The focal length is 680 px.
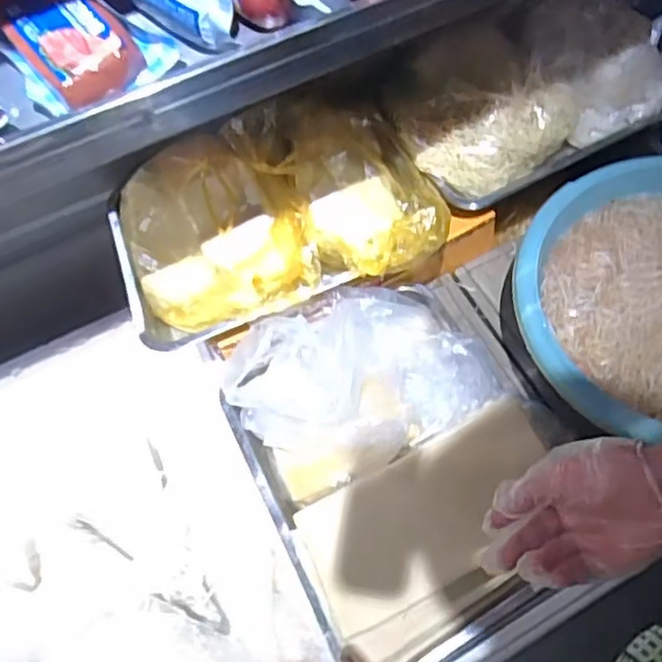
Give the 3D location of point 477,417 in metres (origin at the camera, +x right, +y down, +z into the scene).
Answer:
(0.158, 0.089, 0.713)

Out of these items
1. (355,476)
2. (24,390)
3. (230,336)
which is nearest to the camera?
(355,476)

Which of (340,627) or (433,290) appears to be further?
(433,290)

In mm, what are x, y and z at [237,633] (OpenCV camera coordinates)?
(-97, 333, 809)

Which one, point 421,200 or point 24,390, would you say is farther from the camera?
point 24,390

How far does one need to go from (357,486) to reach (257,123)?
1.426 ft

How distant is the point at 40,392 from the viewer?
3.176ft

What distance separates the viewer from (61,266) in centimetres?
101.1

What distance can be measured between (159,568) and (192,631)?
0.455 ft

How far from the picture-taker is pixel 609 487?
41.5cm

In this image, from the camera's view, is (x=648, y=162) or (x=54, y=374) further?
(x=54, y=374)

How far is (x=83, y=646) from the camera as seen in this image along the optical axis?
0.750 meters

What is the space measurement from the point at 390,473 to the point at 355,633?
0.149m

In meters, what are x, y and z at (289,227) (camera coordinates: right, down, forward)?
(-0.045, -0.125, 0.799)

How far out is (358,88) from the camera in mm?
886

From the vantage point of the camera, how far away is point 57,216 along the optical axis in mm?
955

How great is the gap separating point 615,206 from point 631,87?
0.533ft

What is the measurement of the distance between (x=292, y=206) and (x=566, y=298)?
337 mm

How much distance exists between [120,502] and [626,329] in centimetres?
66.6

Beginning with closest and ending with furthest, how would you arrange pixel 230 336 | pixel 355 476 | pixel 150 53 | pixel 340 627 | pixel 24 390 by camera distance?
1. pixel 150 53
2. pixel 340 627
3. pixel 355 476
4. pixel 230 336
5. pixel 24 390

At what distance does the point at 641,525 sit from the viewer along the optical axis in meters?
0.414

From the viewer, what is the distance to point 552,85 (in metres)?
0.807

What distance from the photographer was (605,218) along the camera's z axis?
2.611 feet
